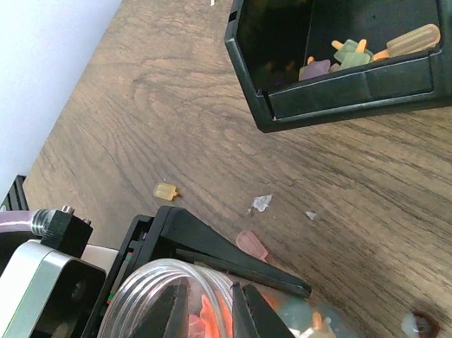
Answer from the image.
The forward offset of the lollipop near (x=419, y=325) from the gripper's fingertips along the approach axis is 4.0 centimetres.
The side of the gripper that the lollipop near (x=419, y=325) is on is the right.
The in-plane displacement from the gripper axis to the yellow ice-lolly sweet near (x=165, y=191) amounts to 4.1 centimetres to the left and 7.5 centimetres down.
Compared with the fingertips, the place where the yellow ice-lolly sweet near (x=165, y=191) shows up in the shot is higher.
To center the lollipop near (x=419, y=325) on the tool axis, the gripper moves 9.6 centimetres to the right and 5.2 centimetres down.
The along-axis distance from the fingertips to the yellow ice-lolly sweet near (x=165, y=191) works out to 22.1 centimetres.
